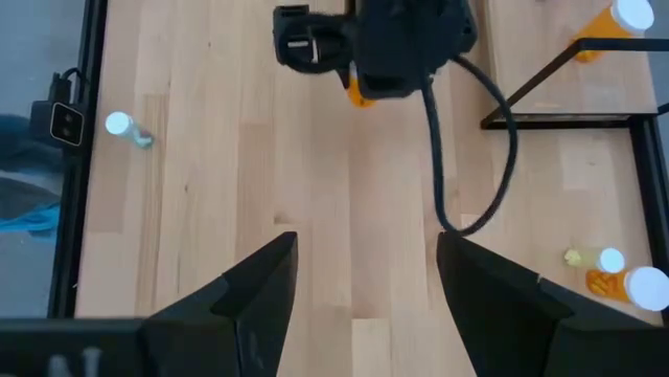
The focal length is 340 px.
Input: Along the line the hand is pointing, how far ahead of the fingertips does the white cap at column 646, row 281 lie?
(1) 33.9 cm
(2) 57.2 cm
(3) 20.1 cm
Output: (3)
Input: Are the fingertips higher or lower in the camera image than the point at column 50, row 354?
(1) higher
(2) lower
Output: (1)
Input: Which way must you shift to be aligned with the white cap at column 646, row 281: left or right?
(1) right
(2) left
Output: (1)
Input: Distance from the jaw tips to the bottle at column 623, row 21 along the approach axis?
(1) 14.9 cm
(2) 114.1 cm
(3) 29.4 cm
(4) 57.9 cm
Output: (3)
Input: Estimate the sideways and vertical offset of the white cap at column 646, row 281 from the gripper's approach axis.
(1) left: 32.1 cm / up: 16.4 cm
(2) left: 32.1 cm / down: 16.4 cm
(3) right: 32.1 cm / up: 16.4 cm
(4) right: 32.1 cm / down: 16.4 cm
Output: (4)
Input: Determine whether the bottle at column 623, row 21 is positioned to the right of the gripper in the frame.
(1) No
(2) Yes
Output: (2)
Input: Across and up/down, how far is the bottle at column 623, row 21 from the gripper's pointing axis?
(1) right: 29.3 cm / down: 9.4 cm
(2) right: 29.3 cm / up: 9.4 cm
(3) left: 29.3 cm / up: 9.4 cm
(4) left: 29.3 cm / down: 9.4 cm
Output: (2)
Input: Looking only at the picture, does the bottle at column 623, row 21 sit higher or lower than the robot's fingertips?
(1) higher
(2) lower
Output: (1)
